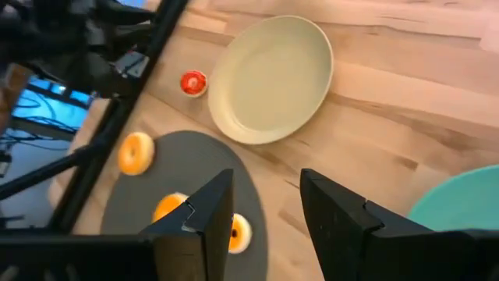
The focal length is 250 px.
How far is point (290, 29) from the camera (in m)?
0.374
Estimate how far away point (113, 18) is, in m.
0.336
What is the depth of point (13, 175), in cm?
128.3
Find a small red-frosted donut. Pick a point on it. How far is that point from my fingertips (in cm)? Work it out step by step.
Where the fingertips would meet: pixel (272, 181), depth ≈ 10.9 cm
Small red-frosted donut: pixel (192, 83), depth ≈ 43.9 cm
Ahead = object depth − fingertip depth = 43.9 − 10.9 = 33.0 cm
Right of the fingertips ≈ -10.6 cm
Down from the fingertips ≈ -11.4 cm
Distance = √(ahead² + right² + down²) = √(33.0² + (-10.6)² + (-11.4)²) = 36.5 cm
